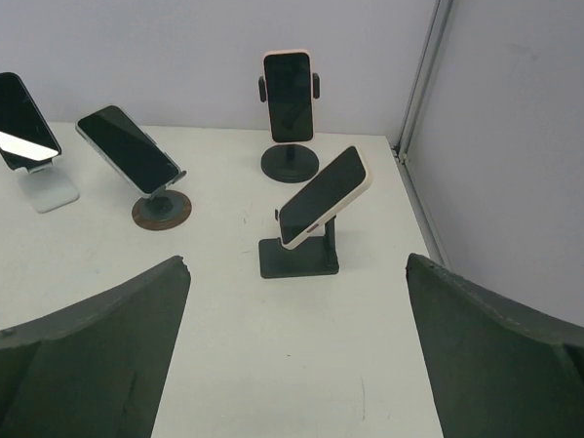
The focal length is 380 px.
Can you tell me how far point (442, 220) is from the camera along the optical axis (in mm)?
664

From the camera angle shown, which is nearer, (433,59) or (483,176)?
(483,176)

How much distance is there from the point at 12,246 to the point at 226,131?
1.439 ft

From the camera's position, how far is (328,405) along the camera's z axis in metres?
0.418

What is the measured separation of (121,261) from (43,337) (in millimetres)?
515

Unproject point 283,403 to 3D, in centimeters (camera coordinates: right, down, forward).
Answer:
(-1.0, 20.3, 41.8)

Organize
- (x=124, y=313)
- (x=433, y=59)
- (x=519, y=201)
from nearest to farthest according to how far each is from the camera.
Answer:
(x=124, y=313) → (x=519, y=201) → (x=433, y=59)

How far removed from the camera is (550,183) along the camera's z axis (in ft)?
1.337

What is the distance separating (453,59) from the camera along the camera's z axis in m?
0.638

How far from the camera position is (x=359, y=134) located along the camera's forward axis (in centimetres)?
84.5

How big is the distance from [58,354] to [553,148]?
47.8 cm

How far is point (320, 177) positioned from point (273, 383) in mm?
257

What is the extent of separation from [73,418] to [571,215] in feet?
1.463

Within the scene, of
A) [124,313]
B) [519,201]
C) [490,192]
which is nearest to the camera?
[124,313]

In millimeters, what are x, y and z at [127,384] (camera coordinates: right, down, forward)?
(-43, 43, 99)

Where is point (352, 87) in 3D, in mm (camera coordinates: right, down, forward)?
(123, -269, 771)

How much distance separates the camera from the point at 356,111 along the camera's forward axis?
2.648 feet

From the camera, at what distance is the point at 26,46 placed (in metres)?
0.705

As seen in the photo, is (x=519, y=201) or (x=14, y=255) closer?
(x=519, y=201)

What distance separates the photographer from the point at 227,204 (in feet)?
2.129

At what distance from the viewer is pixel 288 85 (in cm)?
58.3

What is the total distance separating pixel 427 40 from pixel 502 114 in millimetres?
287
